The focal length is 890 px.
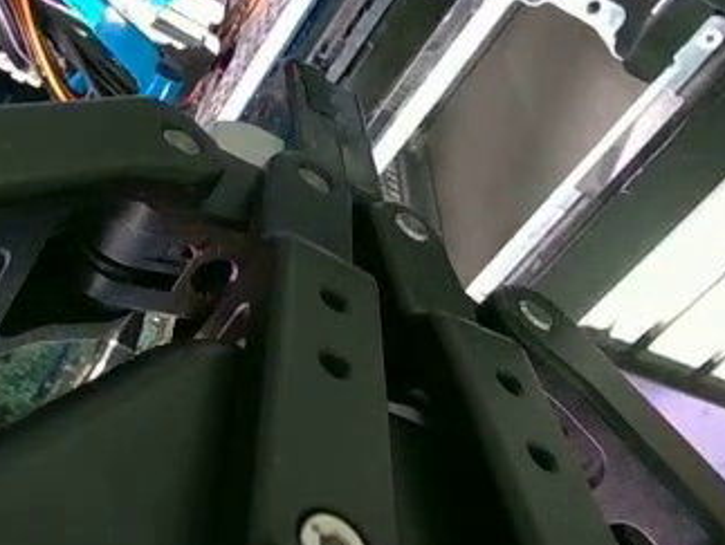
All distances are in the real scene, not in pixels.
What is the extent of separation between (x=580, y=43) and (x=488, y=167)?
5.3 cm

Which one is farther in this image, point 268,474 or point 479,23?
point 479,23

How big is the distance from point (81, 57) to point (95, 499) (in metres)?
0.261

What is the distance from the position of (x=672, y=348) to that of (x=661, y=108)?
301mm

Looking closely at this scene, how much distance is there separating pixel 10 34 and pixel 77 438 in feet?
0.858

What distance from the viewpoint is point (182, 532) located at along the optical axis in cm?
7.2

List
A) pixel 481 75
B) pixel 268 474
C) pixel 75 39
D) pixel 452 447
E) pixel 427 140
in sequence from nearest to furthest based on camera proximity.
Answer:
pixel 268 474 < pixel 452 447 < pixel 75 39 < pixel 481 75 < pixel 427 140

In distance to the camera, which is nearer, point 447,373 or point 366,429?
point 366,429

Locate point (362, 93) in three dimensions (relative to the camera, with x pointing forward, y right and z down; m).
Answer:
(0.222, 0.000, -0.045)

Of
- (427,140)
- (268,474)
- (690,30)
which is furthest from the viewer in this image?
(427,140)

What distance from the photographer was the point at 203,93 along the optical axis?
1.000 feet

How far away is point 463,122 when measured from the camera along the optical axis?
0.358 m

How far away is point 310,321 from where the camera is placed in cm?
9.1

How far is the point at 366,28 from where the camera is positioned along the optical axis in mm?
211

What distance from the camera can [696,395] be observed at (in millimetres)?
495

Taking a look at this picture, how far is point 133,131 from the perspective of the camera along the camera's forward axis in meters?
0.109

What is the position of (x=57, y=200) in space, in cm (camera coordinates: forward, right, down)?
(9.6, -3.4, -0.8)

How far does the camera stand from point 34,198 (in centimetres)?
9.2

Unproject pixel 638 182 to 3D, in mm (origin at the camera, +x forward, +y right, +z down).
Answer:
(216, 64, -21)

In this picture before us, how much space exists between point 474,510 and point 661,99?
14.7 centimetres

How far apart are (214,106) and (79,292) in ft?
0.506

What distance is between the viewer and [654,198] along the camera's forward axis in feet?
0.717

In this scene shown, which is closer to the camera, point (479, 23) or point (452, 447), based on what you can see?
point (452, 447)
